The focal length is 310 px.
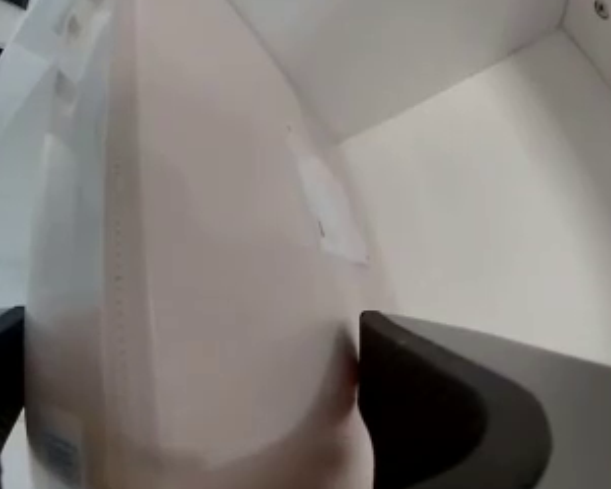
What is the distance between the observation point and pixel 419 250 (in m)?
0.25

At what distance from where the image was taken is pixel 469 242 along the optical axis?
0.779 ft

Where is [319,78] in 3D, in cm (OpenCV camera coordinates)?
(1.5, -10.8, 19.0)

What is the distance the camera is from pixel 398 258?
10.06 inches

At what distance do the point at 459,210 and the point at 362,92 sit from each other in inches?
4.50

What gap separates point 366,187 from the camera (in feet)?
0.88

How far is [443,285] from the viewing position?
9.54 inches

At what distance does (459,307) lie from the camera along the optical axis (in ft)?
0.78

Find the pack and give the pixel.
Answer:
(189, 327)

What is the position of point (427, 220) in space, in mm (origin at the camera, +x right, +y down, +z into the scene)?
(95, -16, 250)

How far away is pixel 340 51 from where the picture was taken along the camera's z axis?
0.17 meters

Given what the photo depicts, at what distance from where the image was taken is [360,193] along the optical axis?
27.0cm

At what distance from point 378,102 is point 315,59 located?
81 mm

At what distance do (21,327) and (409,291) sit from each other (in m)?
0.24

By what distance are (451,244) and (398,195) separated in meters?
0.06

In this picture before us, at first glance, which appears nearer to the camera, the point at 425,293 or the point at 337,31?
the point at 337,31
